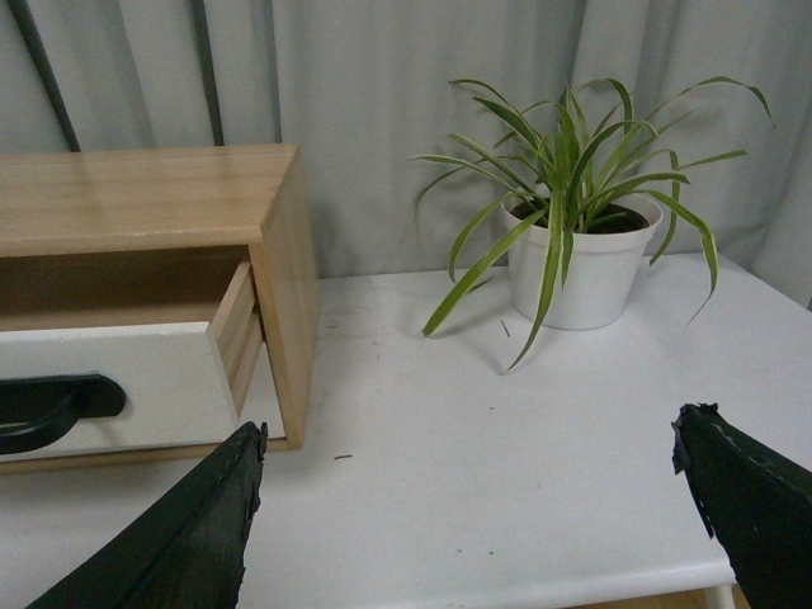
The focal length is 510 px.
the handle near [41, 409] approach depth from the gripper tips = 4.7 inches
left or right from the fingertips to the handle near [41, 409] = left
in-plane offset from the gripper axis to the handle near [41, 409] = 7.7 inches to the left, 4.0 inches down
